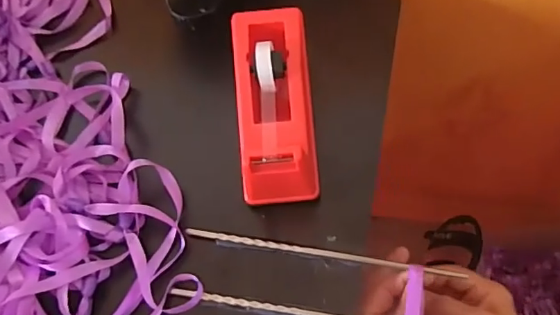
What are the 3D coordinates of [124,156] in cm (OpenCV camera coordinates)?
(-13.1, 0.0, 44.9)

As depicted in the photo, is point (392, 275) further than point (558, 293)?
No

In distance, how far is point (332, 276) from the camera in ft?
1.279

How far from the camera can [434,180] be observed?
99.9 cm

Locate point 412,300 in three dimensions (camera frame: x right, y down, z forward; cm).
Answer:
(9.9, 10.6, 36.4)

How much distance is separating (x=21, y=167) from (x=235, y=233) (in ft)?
0.626

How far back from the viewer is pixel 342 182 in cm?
43.0

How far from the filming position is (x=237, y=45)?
422mm

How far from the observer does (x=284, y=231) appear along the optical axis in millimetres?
410

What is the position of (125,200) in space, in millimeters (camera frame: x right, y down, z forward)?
(-124, 36, 425)

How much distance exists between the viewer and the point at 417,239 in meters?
0.998

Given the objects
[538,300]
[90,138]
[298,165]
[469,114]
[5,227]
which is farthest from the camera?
[538,300]

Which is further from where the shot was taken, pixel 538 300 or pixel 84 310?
pixel 538 300

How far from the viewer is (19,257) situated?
41.0 centimetres

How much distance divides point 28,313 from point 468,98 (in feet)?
1.936

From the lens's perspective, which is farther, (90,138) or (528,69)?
(528,69)

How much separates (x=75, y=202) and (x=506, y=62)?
20.48 inches

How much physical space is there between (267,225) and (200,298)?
0.077m

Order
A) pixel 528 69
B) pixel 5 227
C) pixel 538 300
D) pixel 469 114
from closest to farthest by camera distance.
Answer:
pixel 5 227 < pixel 528 69 < pixel 469 114 < pixel 538 300

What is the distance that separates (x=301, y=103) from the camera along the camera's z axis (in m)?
0.400

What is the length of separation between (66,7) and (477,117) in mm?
554

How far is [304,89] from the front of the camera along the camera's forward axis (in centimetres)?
40.6

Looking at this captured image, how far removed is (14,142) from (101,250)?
126 millimetres
